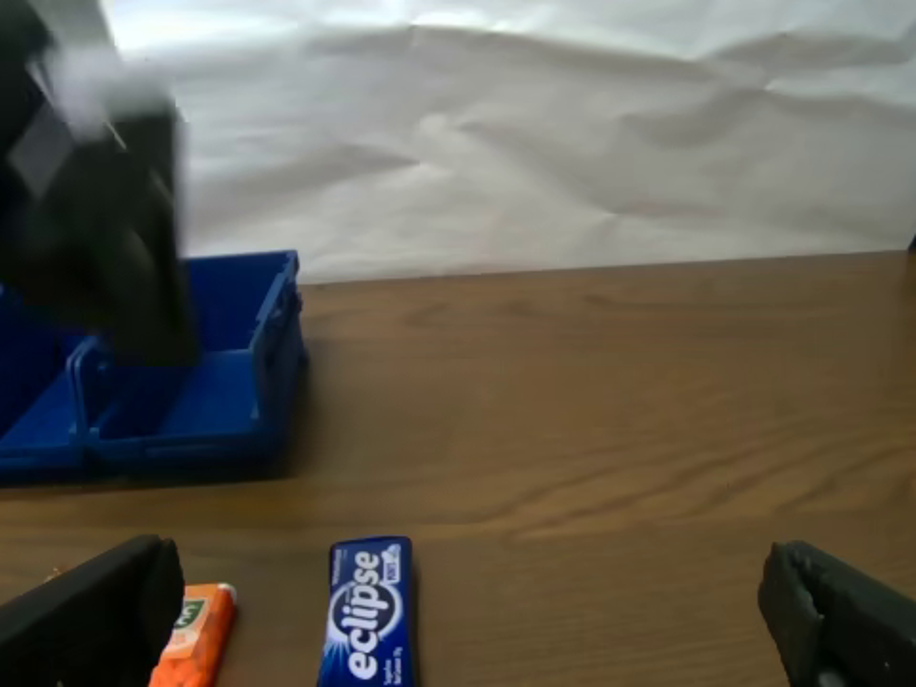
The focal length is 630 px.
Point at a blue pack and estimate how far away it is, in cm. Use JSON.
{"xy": [369, 640], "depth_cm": 24.9}
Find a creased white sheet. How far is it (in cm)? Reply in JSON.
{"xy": [436, 136], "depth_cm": 55.1}
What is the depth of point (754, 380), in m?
0.446
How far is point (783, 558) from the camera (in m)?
0.094
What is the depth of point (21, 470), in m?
0.356
